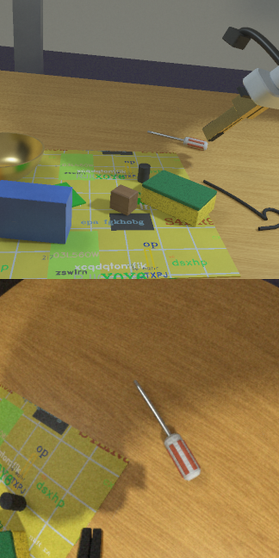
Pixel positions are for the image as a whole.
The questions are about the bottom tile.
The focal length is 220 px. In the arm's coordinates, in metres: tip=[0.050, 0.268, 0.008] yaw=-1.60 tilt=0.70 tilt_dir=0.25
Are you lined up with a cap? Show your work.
Cap: pixel (12, 501)
Going straight down, the gripper lands at: (113, 535)
Gap right in the picture ≈ -0.105 m
Gap up in the picture ≈ 0.026 m
Picture right, in the arm's axes = (cos(yaw), sin(yaw)) = (cos(-1.60), sin(-1.60)) = (-0.029, -1.000)
Picture up, in the arm's axes = (-sin(yaw), cos(yaw)) = (1.000, -0.029)
Move = gap right × picture right + gap up × picture up = -0.105 × (-0.029, -1.000) + 0.026 × (1.000, -0.029) = (0.029, 0.104) m
Target = tip + move = (0.050, 0.268) + (0.029, 0.104) = (0.079, 0.372) m
Distance to move = √(0.029² + 0.104²) = 0.108 m
Lined up (within 0.02 m)? 0.108 ≥ 0.02, so no
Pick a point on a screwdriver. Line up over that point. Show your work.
Screwdriver: pixel (174, 445)
Going straight down, the gripper lands at: (113, 535)
Gap right in the picture ≈ 0.061 m
Gap up in the picture ≈ 0.087 m
Picture right, in the arm's axes = (cos(yaw), sin(yaw)) = (cos(-1.60), sin(-1.60)) = (-0.029, -1.000)
Picture up, in the arm's axes = (-sin(yaw), cos(yaw)) = (1.000, -0.029)
Move = gap right × picture right + gap up × picture up = 0.061 × (-0.029, -1.000) + 0.087 × (1.000, -0.029) = (0.085, -0.064) m
Target = tip + move = (0.050, 0.268) + (0.085, -0.064) = (0.135, 0.204) m
Distance to move = √(0.085² + (-0.064)²) = 0.106 m
Lined up before moving (within 0.02 m)? 0.106 ≥ 0.02, so no
